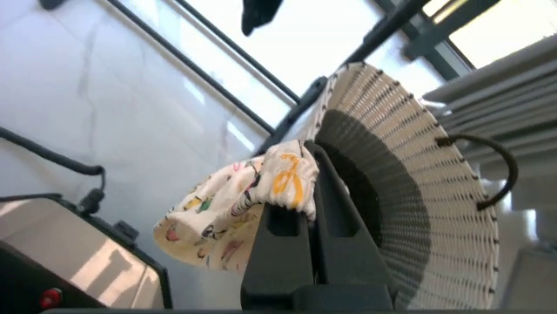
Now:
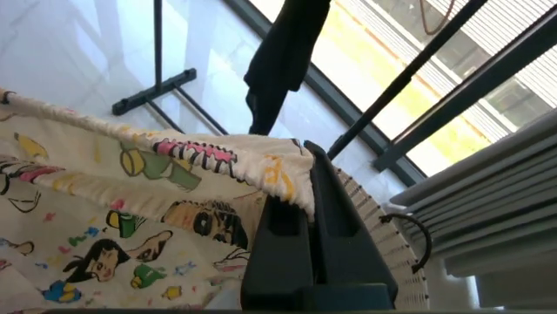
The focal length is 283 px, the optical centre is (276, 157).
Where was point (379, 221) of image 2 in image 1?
[433, 142]
